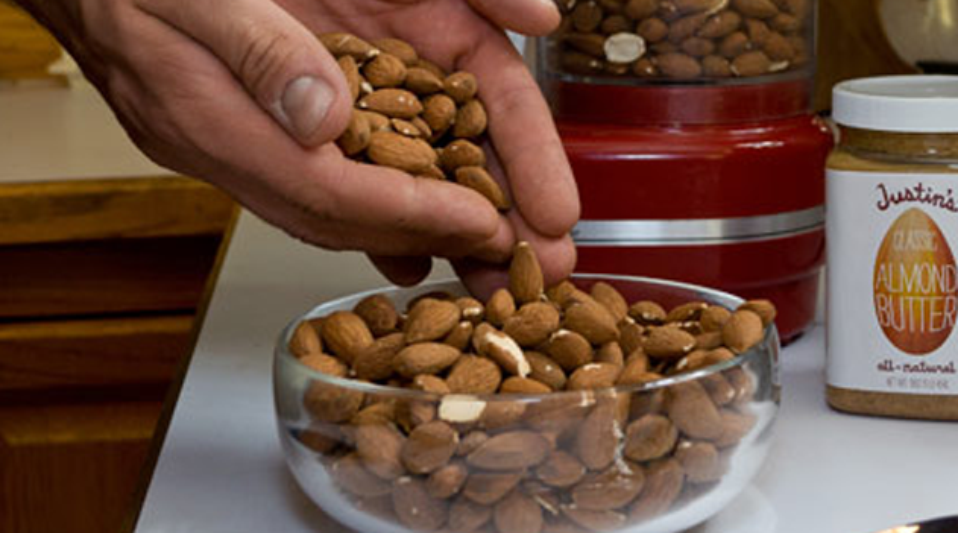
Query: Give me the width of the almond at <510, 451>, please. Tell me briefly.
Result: Somewhere near 10 mm.
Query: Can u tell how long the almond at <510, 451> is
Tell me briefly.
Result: Around 23 mm long.
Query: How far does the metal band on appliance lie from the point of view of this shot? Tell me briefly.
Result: Maybe 887 mm.
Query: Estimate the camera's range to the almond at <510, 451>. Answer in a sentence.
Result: It's roughly 682 mm from the lens.
